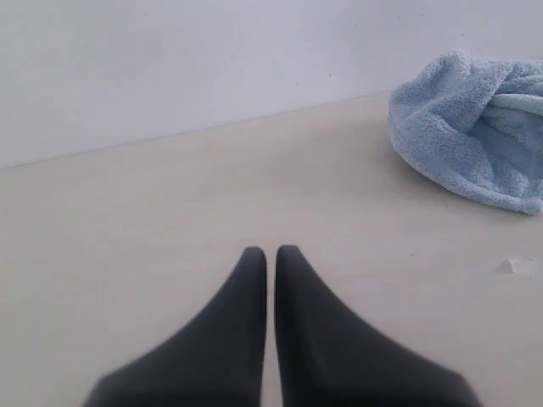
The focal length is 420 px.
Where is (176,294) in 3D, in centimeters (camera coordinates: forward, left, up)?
(38.2, 8.5, -10.0)

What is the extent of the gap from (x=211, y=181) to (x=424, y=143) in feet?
0.854

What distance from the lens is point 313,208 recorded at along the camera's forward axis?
443 mm

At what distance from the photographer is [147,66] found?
2.067 ft

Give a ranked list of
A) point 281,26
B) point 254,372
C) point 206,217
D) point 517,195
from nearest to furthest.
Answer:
point 254,372, point 517,195, point 206,217, point 281,26

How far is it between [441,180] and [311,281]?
14.88 inches

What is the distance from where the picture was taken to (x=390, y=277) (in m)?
0.347

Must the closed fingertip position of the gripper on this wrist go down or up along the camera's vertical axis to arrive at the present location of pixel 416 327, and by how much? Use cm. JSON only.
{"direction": "down", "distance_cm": 7.3}

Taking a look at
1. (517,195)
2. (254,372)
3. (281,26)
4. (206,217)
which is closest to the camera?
(254,372)

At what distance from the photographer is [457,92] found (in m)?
0.412

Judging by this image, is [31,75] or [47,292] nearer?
[47,292]

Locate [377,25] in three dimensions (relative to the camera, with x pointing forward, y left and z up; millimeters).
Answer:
(627, -160, 236)

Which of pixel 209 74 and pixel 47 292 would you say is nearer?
pixel 47 292

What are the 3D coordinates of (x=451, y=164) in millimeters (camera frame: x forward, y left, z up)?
(428, -185, 21)

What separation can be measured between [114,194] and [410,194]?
0.373m

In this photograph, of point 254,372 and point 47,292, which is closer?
point 254,372

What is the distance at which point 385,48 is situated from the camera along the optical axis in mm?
647

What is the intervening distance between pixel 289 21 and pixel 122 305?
17.57 inches

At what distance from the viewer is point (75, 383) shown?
325mm

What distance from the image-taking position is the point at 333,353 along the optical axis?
64 millimetres

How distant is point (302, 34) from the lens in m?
0.623

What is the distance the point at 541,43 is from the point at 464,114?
0.387 meters

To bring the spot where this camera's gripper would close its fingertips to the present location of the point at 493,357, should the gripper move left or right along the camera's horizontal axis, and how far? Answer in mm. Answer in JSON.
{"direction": "right", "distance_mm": 147}

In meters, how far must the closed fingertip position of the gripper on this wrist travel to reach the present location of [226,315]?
0.043

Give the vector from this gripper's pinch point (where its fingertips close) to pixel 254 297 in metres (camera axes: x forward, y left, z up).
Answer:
(-0.033, 0.005, 0.009)

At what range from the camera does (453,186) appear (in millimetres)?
424

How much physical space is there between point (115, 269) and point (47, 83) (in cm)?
36.0
